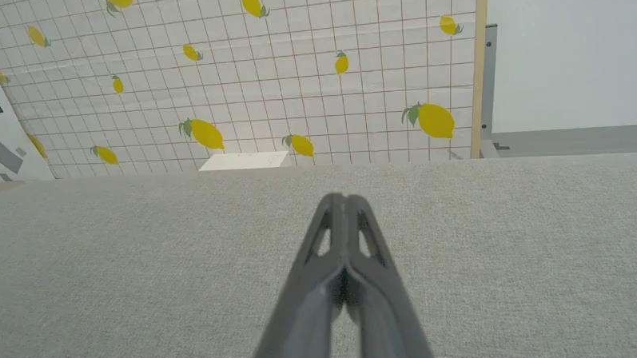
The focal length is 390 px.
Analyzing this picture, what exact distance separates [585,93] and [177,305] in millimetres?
1053

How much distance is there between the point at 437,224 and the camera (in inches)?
12.46

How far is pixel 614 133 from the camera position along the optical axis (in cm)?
97.0

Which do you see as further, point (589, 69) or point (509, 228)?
point (589, 69)

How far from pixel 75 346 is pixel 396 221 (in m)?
0.246

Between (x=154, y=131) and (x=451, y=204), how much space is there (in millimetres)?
917

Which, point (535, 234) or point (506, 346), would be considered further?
point (535, 234)

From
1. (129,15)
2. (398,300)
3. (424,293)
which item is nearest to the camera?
(398,300)

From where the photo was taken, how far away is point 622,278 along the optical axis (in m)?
0.241

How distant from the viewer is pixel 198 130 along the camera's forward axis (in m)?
1.027

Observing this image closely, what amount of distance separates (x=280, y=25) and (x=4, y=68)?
2.597 ft

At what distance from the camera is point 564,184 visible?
1.136 ft

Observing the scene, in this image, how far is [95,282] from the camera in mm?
316

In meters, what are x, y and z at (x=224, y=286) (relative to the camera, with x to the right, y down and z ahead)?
(-0.067, 0.077, 0.287)

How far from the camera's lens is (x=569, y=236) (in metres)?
0.282

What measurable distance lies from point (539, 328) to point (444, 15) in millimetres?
688

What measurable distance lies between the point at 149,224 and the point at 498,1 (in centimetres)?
88.4

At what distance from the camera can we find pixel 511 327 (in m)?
0.224

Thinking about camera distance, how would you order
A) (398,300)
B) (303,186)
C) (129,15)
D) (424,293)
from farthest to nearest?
(129,15)
(303,186)
(424,293)
(398,300)

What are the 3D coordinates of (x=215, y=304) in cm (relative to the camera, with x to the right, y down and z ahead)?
(-7.0, 8.6, 27.3)

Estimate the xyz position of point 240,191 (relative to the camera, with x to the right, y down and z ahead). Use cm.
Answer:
(-8.2, 1.3, 42.1)

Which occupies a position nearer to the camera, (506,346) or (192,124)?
(506,346)

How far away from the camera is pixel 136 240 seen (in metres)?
0.362
